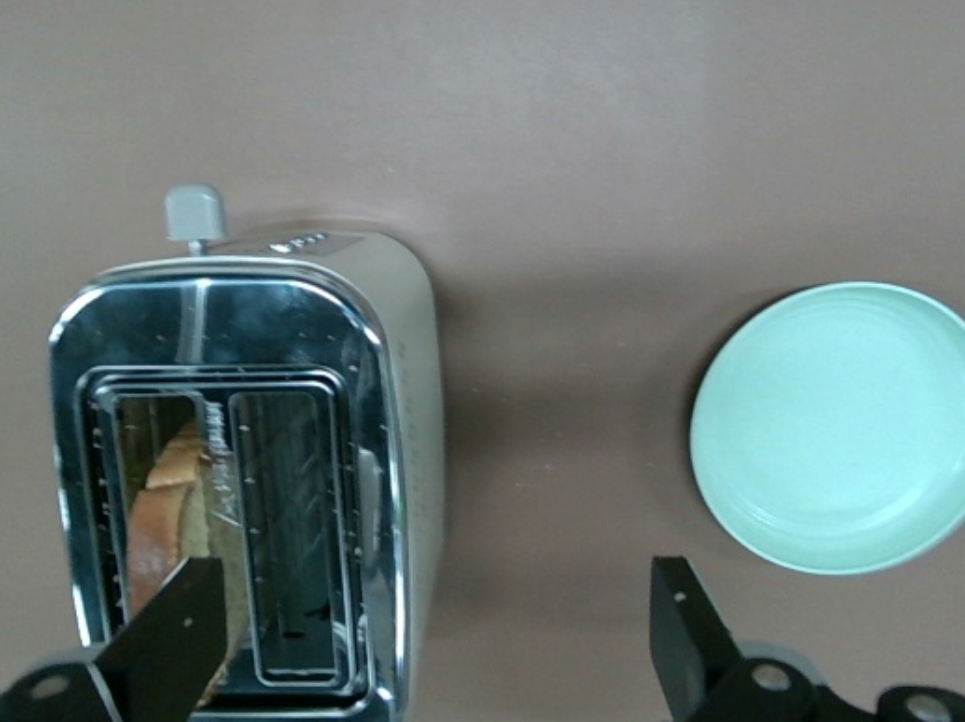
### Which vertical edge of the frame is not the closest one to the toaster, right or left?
Right

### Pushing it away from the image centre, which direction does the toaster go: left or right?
Left

